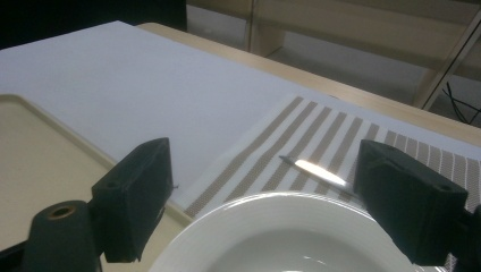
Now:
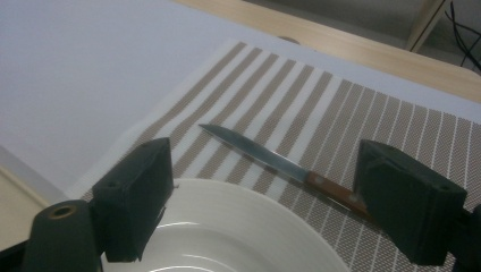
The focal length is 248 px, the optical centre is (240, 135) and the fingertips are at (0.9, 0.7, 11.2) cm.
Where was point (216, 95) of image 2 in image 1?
[288, 134]
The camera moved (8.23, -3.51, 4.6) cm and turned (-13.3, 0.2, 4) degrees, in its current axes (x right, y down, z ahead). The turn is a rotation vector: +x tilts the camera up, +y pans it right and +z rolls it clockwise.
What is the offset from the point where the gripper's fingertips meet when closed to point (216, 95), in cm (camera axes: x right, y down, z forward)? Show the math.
Match in image 1: (288, 134)
Lens distortion: small
Corrected for the turn = (288, 134) rotated by (13.3, -0.2, -4) degrees = (286, 72)
Disparity in x = 286 - 216 = 70 px
Pixels from centre = 286 - 240 = 46 px
Depth = (focal length * move right - pixels from centre * move ahead) / disparity = (248 * 8.23 - 46 * 4.6) / 70 = (2041.04 - 211.6) / 70 = 1829.44 / 70 = 26.1 cm
Right of the camera = (x - centre x) * depth / focal length = (216 - 240) * 26.1 / 248 = -2.5 cm
Down from the camera = (y - centre y) * depth / focal length = (95 - 135) * 26.1 / 248 = -4.2 cm
From the fingertips = (right, down, depth) - fingertips = (-2.5, -4.2, 26.1) - (0.9, 0.7, 11.2) = (-3.4, -4.9, 14.9) cm
If I closed now, would that point be between the fingertips? no
